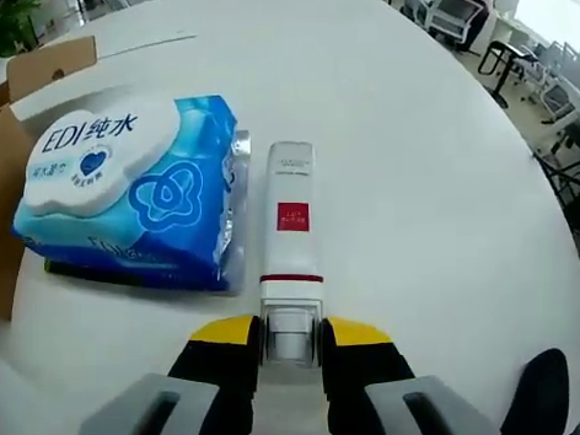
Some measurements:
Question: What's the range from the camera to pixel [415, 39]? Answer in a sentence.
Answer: The camera sees pixel [415, 39] at a depth of 35.6cm.

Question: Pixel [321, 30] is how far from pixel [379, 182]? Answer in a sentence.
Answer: The real-world distance between pixel [379, 182] and pixel [321, 30] is approximately 31.4cm.

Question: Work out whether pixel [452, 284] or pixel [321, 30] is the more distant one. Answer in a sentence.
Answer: Seen from the camera, of pixel [452, 284] and pixel [321, 30] the further one is pixel [321, 30].

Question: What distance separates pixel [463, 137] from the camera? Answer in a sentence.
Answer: From the viewpoint of this photo, pixel [463, 137] is 21.4cm away.

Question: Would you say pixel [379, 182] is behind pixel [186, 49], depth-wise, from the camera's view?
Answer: no

